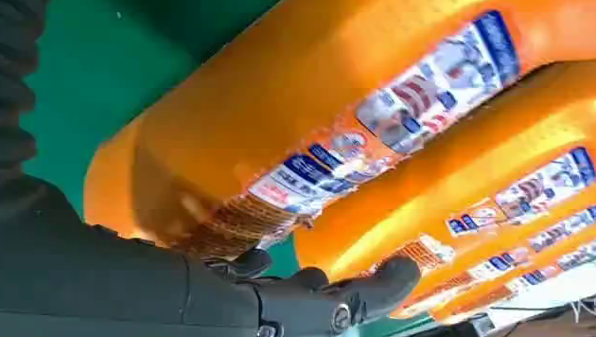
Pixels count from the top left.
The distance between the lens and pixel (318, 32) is 14.3 centimeters.
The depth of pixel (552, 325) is 92.4 centimeters.
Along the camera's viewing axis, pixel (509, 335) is 100.4 centimeters out.
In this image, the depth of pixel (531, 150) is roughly 20.1 centimeters.
